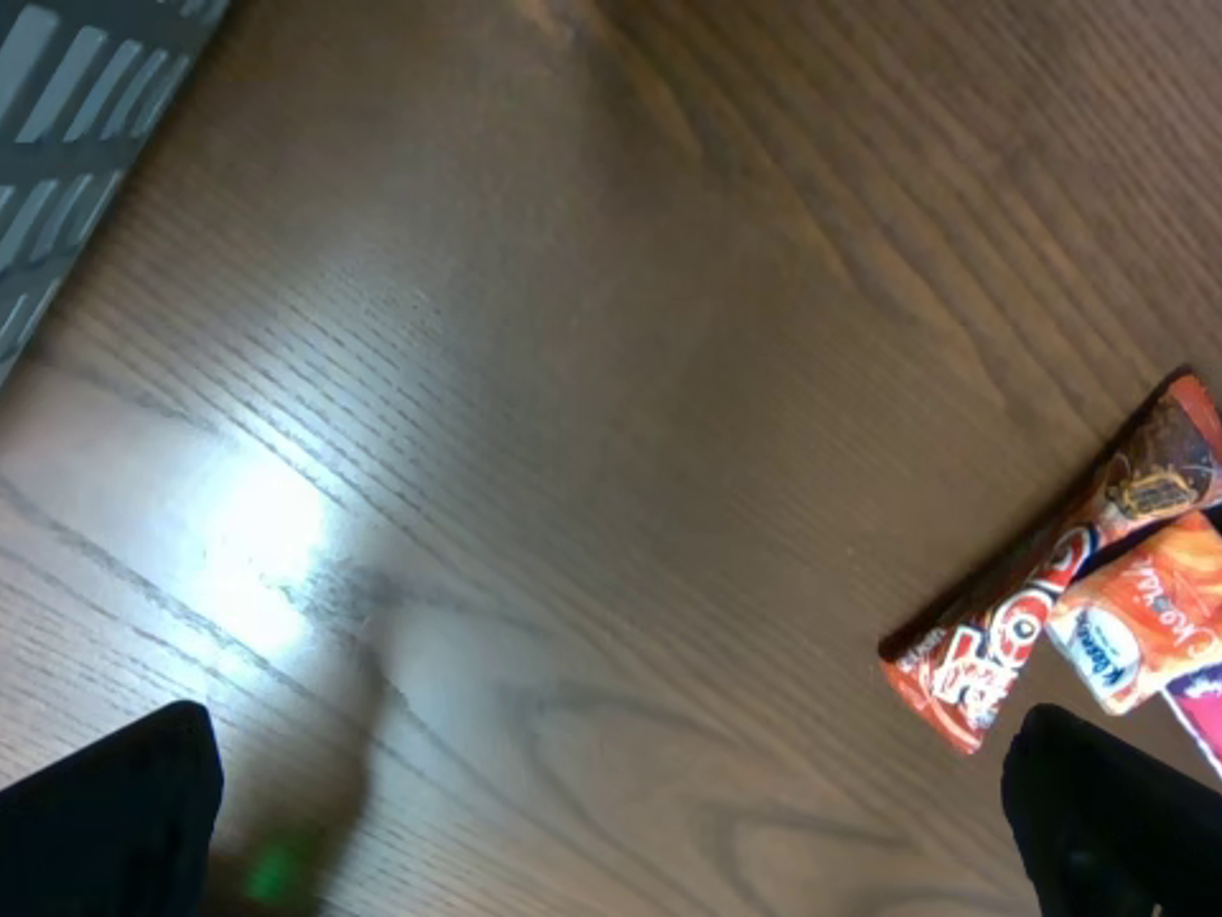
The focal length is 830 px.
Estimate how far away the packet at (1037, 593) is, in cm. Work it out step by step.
Physical span ≈ 17.0 cm
Endpoints: (914, 708), (1220, 424)
Apparent span = √((1220 - 914)² + (708 - 424)²) = 417 px
Distance = focal length × physical span / apparent span = 830 × 17.0 / 417 = 33.8 cm
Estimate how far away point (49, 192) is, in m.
0.186
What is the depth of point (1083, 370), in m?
0.336
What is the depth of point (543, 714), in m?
0.353
